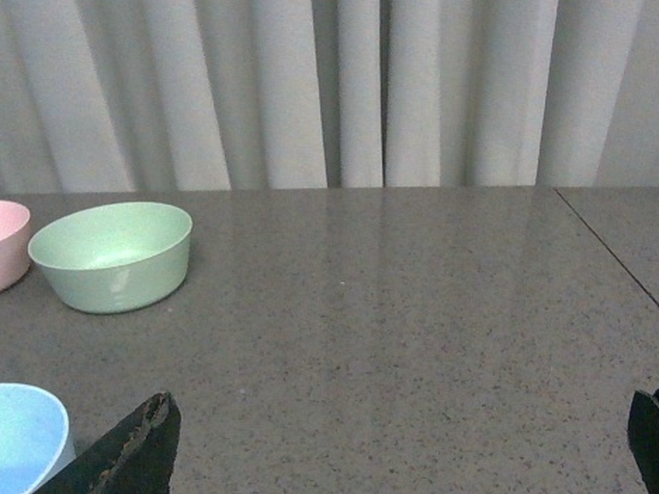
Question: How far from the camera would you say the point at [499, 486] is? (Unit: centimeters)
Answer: Approximately 26.3 cm

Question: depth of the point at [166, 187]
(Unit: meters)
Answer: Approximately 0.667 m

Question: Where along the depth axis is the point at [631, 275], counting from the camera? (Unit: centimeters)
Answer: Approximately 44.7 cm

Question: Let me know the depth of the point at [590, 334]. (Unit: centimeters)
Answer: Approximately 37.5 cm

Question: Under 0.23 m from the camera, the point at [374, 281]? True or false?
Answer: False

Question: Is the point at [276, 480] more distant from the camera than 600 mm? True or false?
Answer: False

